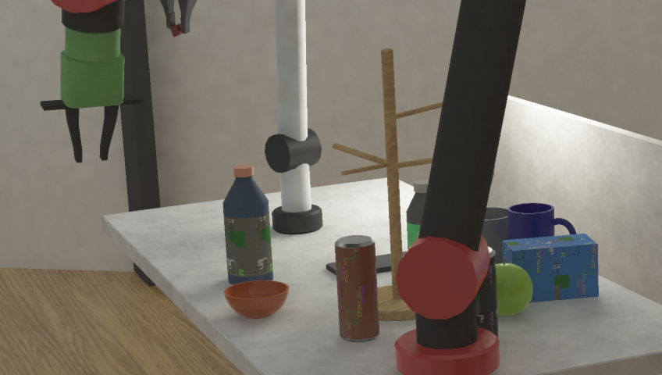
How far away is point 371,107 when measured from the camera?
5.130 m

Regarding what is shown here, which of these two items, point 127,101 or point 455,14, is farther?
point 455,14

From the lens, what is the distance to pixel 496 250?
235.4 centimetres

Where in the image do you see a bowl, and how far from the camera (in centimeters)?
[257,298], 223.3 centimeters

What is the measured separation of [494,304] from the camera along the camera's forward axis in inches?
79.05

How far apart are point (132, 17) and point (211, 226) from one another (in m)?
2.525

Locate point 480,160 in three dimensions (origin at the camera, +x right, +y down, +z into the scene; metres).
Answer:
(0.176, -0.032, 1.846)

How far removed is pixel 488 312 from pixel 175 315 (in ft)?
10.079

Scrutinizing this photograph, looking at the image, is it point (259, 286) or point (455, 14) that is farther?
point (455, 14)

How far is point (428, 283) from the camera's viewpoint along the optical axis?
6.138 feet

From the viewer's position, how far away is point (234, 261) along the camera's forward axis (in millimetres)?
2343

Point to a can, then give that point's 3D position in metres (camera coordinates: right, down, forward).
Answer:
(357, 288), at (0.034, 0.132, 2.037)

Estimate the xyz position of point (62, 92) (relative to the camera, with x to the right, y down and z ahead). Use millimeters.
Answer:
(-336, -118, 1952)

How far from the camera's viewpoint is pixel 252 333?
2.120m

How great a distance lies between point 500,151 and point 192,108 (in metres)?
2.443

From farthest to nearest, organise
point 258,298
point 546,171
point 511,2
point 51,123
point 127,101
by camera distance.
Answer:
point 51,123 > point 546,171 > point 258,298 > point 127,101 > point 511,2

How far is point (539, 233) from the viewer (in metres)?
2.282

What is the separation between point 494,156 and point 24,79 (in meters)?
3.843

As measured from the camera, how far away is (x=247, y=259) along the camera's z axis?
2.335 metres
